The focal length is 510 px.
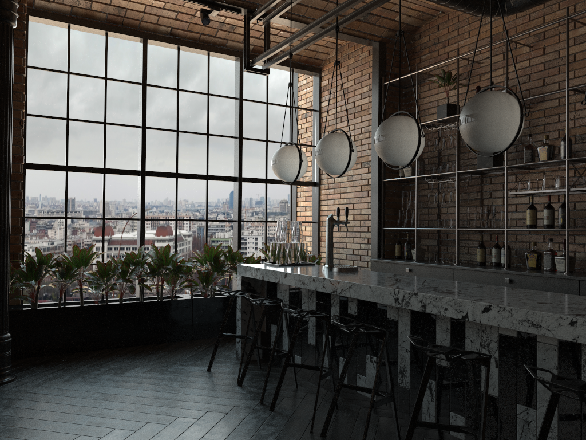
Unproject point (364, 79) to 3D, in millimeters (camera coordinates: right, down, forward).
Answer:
(886, -1746, 6308)

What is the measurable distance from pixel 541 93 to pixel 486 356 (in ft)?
11.1

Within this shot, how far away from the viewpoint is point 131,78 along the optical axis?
5872mm

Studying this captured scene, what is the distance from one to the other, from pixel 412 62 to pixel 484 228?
245 centimetres

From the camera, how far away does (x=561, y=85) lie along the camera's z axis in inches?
179

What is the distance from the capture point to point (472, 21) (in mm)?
5386

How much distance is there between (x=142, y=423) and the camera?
127 inches

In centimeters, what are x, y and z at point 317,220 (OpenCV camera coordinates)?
(35, 0, 710)

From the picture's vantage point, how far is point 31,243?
5327 millimetres

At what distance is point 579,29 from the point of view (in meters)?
4.41

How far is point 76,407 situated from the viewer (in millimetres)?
3490

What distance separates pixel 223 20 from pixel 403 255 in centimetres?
353

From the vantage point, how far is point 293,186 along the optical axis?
6.98 metres

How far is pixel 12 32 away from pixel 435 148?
4104 mm

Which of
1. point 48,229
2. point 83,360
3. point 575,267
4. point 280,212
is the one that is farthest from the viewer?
point 280,212

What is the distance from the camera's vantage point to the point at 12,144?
5.07 m

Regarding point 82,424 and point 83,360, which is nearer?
point 82,424

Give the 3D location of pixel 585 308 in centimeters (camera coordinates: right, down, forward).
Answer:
(131, 40, 227)

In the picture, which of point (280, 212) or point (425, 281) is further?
point (280, 212)

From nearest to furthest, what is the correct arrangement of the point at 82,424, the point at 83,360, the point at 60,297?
the point at 82,424
the point at 83,360
the point at 60,297

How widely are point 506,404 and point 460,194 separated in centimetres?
287

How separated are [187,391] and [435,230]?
3.32 metres

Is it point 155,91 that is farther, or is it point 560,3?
point 155,91
